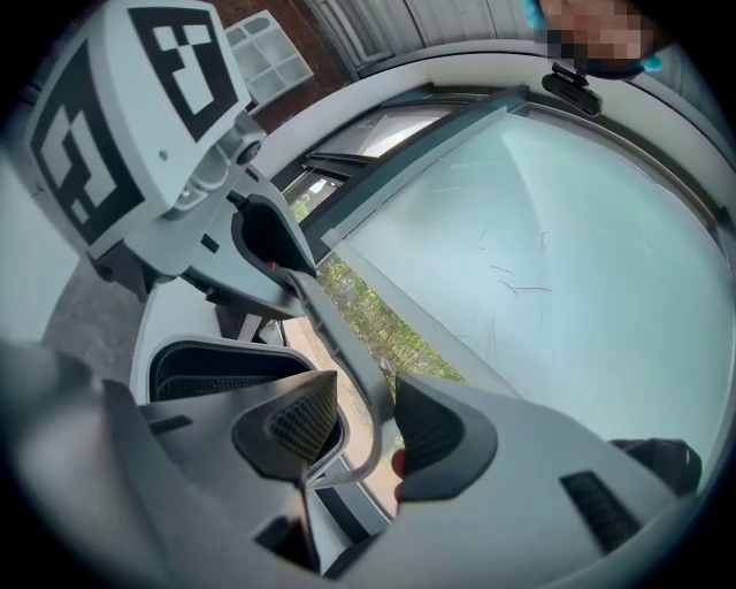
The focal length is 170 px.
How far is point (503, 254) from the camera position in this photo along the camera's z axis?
1.120 feet

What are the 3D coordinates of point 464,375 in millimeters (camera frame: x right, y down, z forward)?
(185, 165, 288)

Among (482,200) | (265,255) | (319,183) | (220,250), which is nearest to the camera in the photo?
(220,250)

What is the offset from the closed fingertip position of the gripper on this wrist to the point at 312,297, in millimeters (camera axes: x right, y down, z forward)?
(-34, -47, 20)

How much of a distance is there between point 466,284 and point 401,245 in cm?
20.0

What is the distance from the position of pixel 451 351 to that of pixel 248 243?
0.366 meters

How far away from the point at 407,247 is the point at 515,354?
0.354 metres

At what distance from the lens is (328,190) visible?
0.835 meters

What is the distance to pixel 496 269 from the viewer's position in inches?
13.26

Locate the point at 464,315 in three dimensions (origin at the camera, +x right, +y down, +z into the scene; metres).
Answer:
(0.201, 0.055, 0.331)

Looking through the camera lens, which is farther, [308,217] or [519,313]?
[308,217]

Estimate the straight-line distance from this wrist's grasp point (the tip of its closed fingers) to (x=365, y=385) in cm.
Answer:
1.5

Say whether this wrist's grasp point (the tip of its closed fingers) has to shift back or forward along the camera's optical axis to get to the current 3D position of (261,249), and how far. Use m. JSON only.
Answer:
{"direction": "forward", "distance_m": 0.036}

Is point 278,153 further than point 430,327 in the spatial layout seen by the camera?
Yes

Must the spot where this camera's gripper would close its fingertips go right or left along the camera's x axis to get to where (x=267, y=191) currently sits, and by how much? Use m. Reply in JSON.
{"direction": "left", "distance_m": 0.072}

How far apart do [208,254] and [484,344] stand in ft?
1.324

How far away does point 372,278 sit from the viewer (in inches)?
18.08

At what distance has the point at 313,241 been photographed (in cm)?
51.5

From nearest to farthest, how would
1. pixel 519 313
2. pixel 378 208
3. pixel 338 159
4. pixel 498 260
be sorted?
pixel 519 313 < pixel 498 260 < pixel 378 208 < pixel 338 159

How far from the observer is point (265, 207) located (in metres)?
0.113

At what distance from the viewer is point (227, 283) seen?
0.259 feet

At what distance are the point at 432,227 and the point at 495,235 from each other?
165 millimetres

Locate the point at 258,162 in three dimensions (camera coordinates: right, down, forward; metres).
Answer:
(-0.760, -0.883, 0.930)

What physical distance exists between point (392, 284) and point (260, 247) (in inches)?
12.97

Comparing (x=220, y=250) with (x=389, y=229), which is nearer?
(x=220, y=250)

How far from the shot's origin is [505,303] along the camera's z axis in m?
0.304

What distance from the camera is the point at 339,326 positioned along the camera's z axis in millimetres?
116
